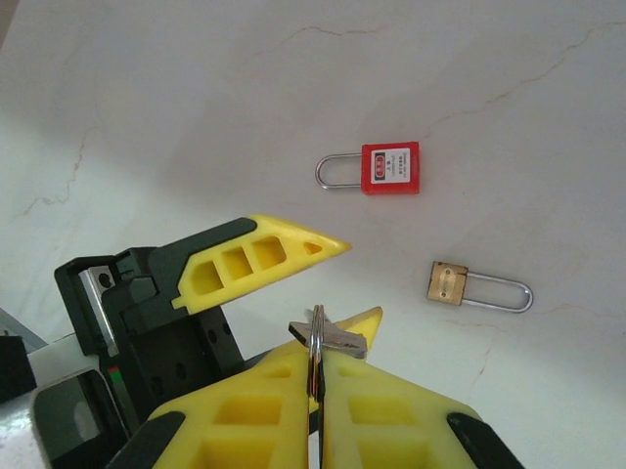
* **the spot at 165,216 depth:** 390 millimetres
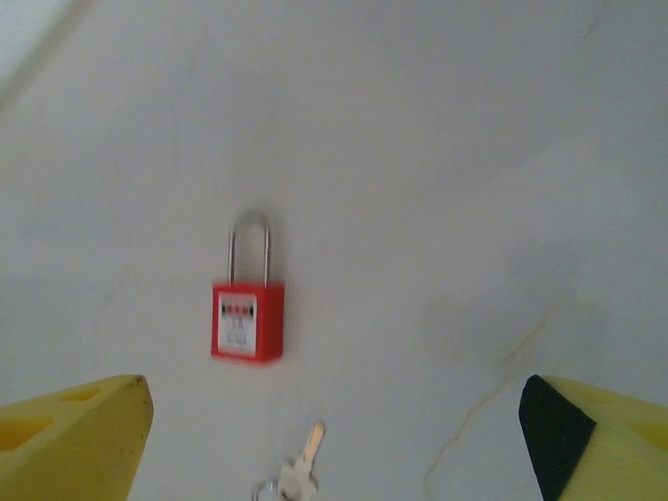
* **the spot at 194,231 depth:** 277 millimetres
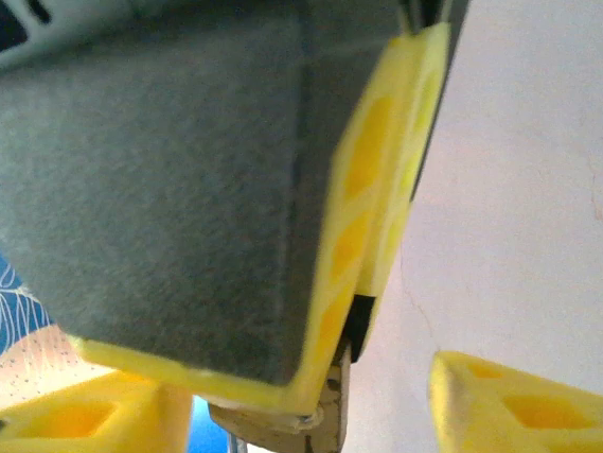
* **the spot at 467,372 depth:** 79 millimetres
